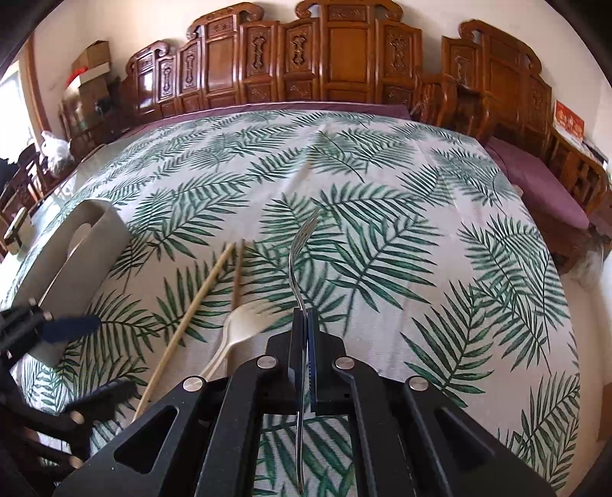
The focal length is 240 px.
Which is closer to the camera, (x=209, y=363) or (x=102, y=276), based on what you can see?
(x=209, y=363)

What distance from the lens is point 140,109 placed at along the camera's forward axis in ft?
3.886

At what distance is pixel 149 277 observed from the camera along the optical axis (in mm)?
192

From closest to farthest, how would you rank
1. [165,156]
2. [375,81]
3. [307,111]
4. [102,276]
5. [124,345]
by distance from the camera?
[124,345], [102,276], [165,156], [307,111], [375,81]

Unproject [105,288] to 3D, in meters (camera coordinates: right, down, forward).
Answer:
(-0.214, 0.033, 0.185)

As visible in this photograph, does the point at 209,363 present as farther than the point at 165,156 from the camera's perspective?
No

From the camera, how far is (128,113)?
1211 millimetres

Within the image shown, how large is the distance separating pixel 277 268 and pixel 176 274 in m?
0.094

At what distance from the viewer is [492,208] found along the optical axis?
232 millimetres

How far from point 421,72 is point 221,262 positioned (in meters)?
1.176

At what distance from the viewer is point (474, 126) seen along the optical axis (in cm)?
48.3

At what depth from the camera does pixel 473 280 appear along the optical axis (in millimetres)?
170

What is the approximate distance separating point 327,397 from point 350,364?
1.6 centimetres

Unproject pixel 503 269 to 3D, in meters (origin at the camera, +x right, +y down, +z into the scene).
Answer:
(0.199, 0.012, 0.173)

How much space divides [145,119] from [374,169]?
183.5 cm

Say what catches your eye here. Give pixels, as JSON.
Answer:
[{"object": "steel fork", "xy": [298, 242]}]

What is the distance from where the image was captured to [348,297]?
0.171m

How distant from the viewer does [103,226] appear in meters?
0.181
